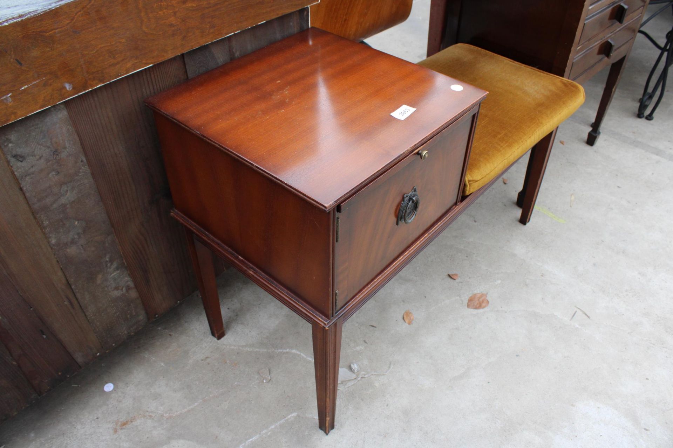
1. Please tell me how long the drawer front at column 385, row 204 is. Use a full sentence.
The estimate for the length of the drawer front at column 385, row 204 is 1.5ft.
2. Which of the drawer front at column 385, row 204 and the velvet seat cushion is at the greater distance from the camera? Use a full sentence.
Between the drawer front at column 385, row 204 and the velvet seat cushion, the one lying at greater depth is the velvet seat cushion.
3. how wide is the tapered wooden leg at column 326, row 371, more than 0.2ft? (Y/N)
N
